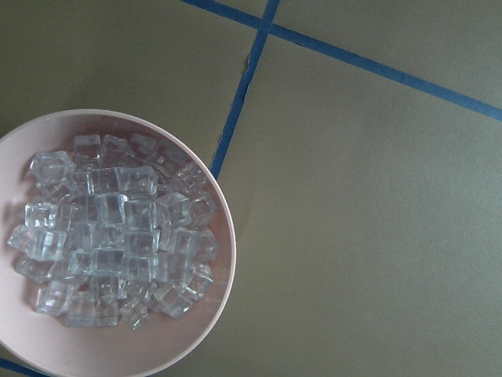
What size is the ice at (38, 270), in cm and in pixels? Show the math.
Physical size ~ 3.1 cm
Edges: (16, 267), (51, 273)
Size in the image = sqrt((51 - 16)**2 + (273 - 267)**2) = 36 px
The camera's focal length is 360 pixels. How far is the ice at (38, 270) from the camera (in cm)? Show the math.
Distance from the camera = focal length * physical size / size in the image = 360 * 3.1 / 36 = 31.0 cm
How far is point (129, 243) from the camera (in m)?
0.30
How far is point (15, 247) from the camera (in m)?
0.30
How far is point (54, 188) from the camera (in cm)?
29.6
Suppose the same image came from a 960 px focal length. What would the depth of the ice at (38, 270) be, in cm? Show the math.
Distance from the camera = focal length * physical size / size in the image = 960 * 3.1 / 36 = 82.7 cm
